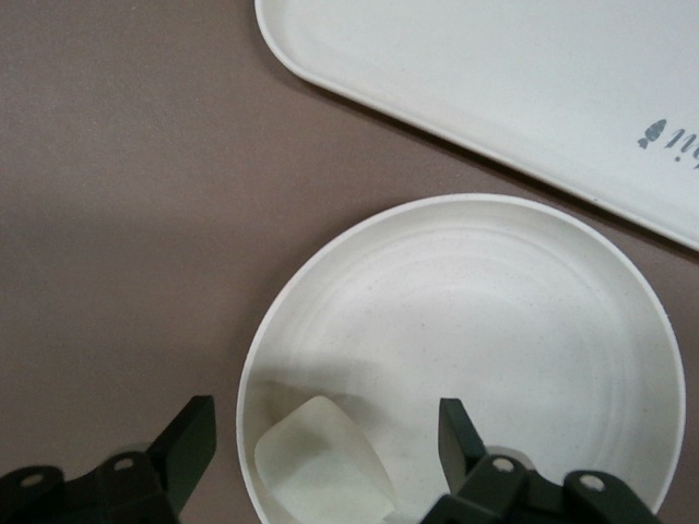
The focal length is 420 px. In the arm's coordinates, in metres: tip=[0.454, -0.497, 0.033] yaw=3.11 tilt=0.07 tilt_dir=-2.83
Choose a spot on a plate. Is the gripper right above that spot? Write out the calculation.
Plate: pixel (488, 300)
Where the gripper would land: (326, 426)
Offset right in the image ≈ 0.078 m
Offset up in the image ≈ 0.041 m
Image right, in the arm's axes = (cos(yaw), sin(yaw)) = (cos(3.11), sin(3.11)) = (-1.000, 0.032)
Image up, in the arm's axes = (-sin(yaw), cos(yaw)) = (-0.032, -1.000)
Move = offset right × image right + offset up × image up = 0.078 × (-1.000, 0.032) + 0.041 × (-0.032, -1.000) = (-0.079, -0.039) m
New position = tip + move = (0.454, -0.497) + (-0.079, -0.039) = (0.375, -0.536) m
Length of the move = √((-0.079)² + (-0.039)²) = 0.088 m
Lined up (within 0.02 m)? 0.088 ≥ 0.02, so no
